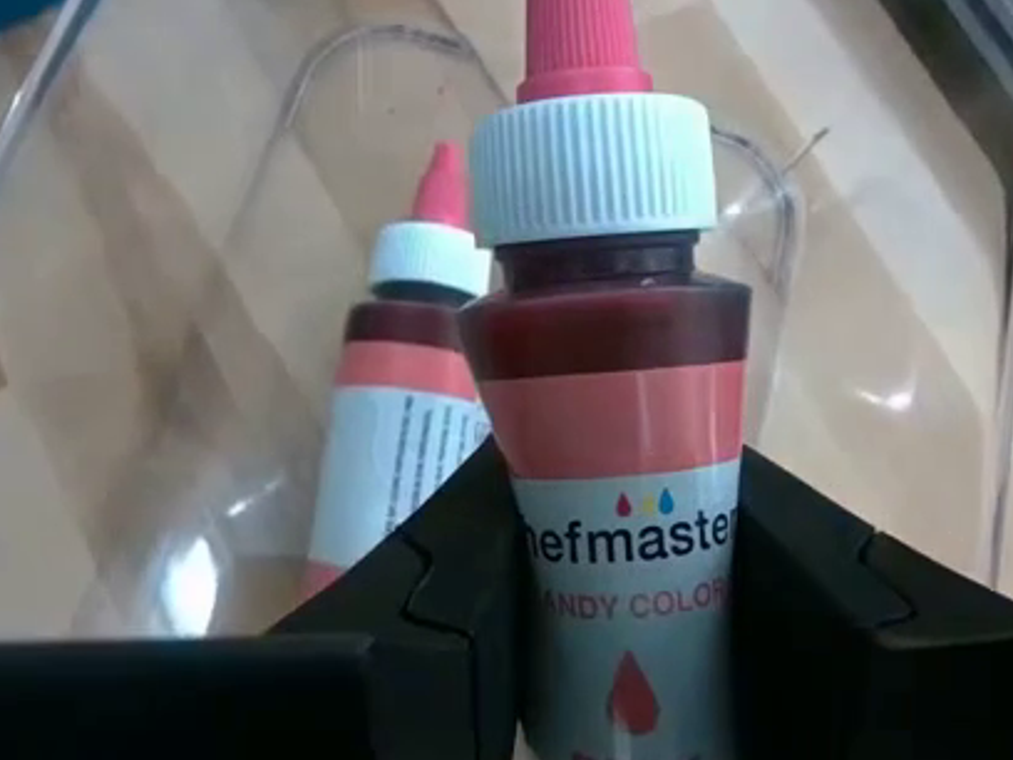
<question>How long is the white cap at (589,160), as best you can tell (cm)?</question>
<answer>About 2.5 centimeters, I think.</answer>
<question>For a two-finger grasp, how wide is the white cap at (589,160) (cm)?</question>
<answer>roughly 1.3 centimeters</answer>
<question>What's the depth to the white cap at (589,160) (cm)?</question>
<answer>Around 7.8 centimeters.</answer>
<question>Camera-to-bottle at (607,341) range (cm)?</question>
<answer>I'd estimate 7.6 centimeters.</answer>
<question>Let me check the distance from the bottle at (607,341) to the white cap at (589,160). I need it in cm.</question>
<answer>I'd say 1.8 centimeters.</answer>
